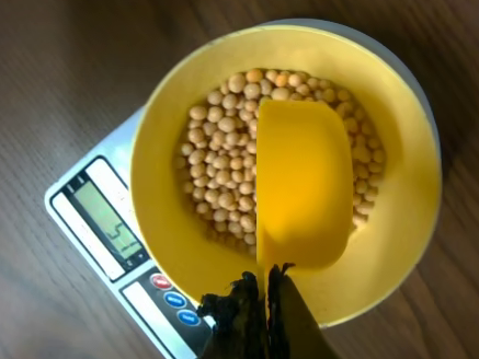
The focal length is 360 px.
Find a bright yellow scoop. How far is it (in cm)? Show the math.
Position in the image: (304, 162)
Opposite edges: (304, 102), (304, 268)
Apparent span = 268 - 102 = 166 px
Real span ~ 5.4 cm
Depth = focal length * real span / apparent span = 360 * 5.4 / 166 = 11.7 cm
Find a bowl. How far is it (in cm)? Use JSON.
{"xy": [342, 290], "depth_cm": 15.3}
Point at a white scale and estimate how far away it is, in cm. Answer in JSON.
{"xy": [87, 198], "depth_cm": 21.8}
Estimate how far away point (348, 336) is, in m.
0.234
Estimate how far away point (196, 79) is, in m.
0.143
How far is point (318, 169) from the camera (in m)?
0.111
